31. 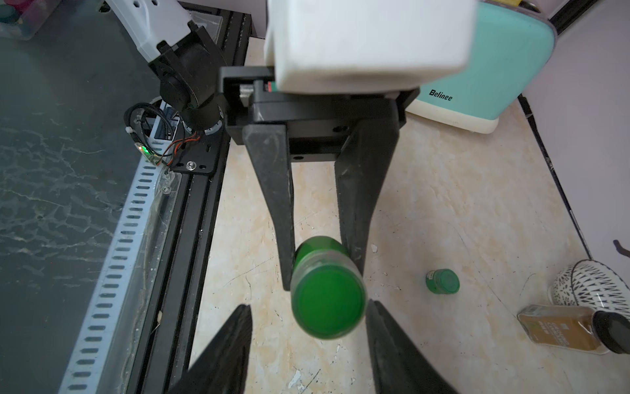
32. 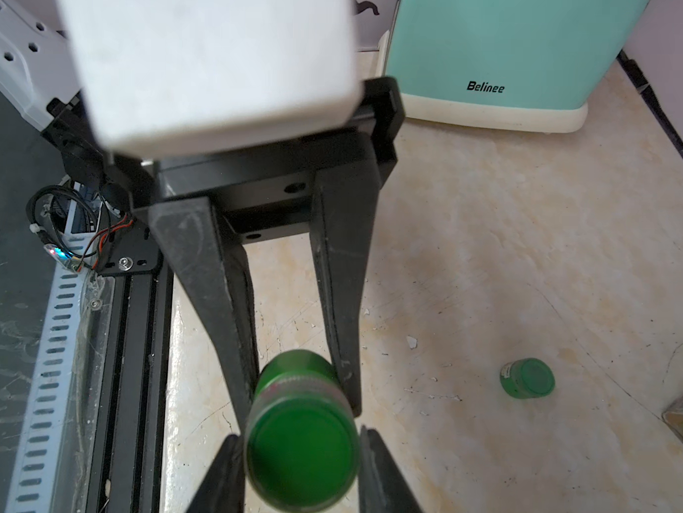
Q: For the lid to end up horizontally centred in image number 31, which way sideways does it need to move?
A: left
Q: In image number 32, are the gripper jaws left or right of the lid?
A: left
